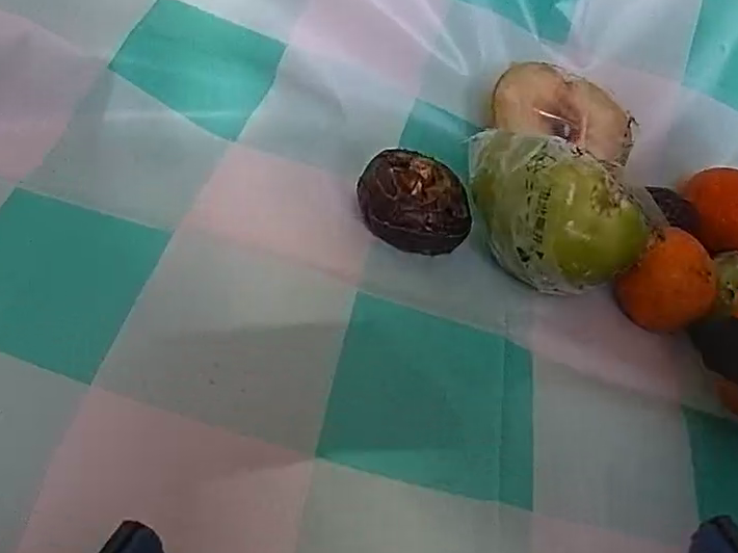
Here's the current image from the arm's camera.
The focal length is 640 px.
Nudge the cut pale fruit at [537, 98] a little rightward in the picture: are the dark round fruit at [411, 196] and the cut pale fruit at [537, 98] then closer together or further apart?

further apart

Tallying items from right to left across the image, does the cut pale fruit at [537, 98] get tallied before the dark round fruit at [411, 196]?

yes

